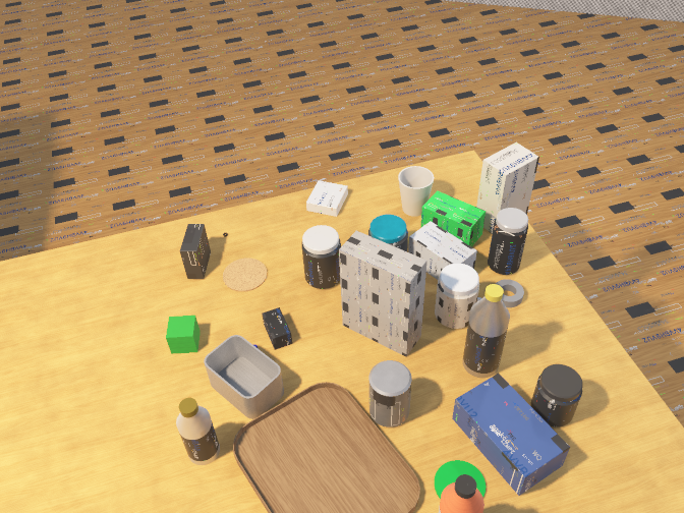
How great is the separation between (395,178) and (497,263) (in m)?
0.386

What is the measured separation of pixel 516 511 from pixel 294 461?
38.0 centimetres

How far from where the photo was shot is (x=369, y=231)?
1.467 m

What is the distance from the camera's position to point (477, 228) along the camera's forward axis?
1541 mm

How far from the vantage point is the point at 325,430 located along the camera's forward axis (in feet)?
4.105

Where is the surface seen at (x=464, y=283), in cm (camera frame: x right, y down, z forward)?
(23.5, 5.2, 133.4)

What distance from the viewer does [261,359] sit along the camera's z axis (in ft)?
4.298

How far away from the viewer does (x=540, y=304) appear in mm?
1441

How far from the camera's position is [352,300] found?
52.77 inches

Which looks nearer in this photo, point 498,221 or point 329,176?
point 498,221

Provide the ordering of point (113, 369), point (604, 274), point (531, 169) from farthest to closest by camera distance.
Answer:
1. point (604, 274)
2. point (531, 169)
3. point (113, 369)

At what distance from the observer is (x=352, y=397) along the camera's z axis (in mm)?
1280

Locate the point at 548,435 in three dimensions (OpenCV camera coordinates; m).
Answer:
(0.343, 0.297, 1.161)

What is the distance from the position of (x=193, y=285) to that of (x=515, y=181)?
731 mm

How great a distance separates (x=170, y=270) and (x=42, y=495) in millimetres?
540

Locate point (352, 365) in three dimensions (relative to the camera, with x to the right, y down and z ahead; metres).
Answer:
(0.021, 0.213, 1.350)

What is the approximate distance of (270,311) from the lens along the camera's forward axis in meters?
1.401

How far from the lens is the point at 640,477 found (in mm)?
1174

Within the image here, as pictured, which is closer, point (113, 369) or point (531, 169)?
point (113, 369)

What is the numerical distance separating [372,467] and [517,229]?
1.820 ft

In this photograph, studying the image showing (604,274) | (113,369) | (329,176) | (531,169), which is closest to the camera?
(113,369)

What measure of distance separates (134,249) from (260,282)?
321 mm

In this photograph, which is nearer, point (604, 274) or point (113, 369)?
point (113, 369)
